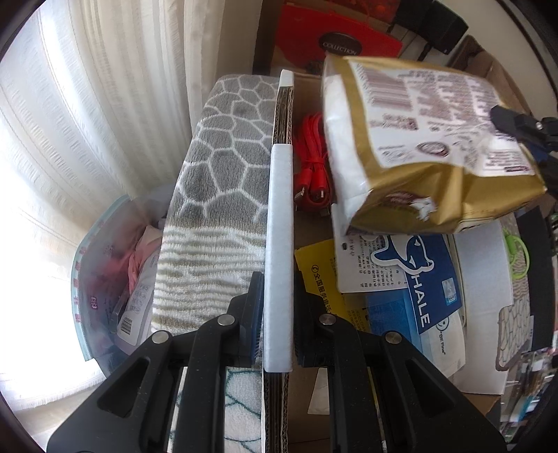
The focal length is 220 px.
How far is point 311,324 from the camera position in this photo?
0.07 meters

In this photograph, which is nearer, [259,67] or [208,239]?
[208,239]

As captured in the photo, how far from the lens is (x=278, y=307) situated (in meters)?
0.07

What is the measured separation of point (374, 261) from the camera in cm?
11.5

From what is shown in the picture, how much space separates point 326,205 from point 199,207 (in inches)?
3.26

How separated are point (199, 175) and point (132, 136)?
21.6cm

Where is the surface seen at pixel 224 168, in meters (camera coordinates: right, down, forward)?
(-0.039, -0.042, 0.153)

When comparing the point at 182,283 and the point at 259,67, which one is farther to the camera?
the point at 259,67

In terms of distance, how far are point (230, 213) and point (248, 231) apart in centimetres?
1.8

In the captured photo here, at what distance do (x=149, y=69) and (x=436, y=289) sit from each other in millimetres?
360

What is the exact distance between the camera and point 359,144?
0.09 m

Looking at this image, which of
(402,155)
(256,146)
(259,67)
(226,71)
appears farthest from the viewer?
(259,67)

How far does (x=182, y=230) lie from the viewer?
13.1cm

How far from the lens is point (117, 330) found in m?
0.29

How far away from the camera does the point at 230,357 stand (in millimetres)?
62

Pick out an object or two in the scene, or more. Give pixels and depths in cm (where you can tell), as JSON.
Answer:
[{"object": "blue-and-white whale-print pack", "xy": [429, 278], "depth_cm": 11.8}, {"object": "yellow leaflet", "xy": [321, 275], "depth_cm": 12.4}, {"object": "gold bag", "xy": [432, 139]}, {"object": "coiled red cable", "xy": [312, 156]}, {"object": "open cardboard box", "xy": [279, 139], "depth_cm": 9.9}]

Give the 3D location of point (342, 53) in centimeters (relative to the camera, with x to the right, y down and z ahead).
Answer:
(17.0, -44.3, 40.7)

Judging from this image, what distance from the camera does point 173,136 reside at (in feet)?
1.02
